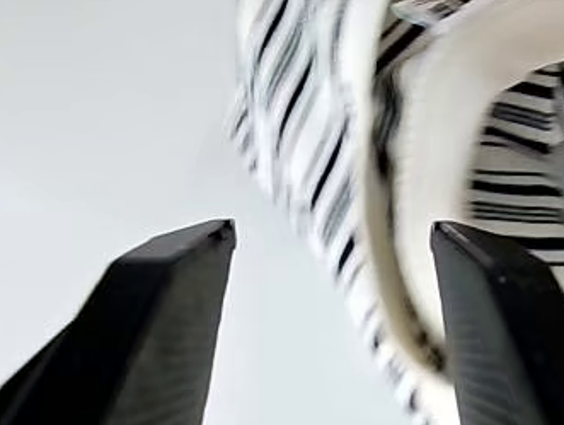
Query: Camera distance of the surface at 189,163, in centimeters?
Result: 27.1 centimeters
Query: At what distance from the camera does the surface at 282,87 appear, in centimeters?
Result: 19.6 centimeters
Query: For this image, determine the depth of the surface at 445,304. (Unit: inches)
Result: 3.7 inches
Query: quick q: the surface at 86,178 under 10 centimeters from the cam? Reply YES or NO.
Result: NO
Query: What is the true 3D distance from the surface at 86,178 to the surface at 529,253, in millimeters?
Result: 282 millimeters
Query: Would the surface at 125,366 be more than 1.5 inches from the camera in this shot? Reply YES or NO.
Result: YES
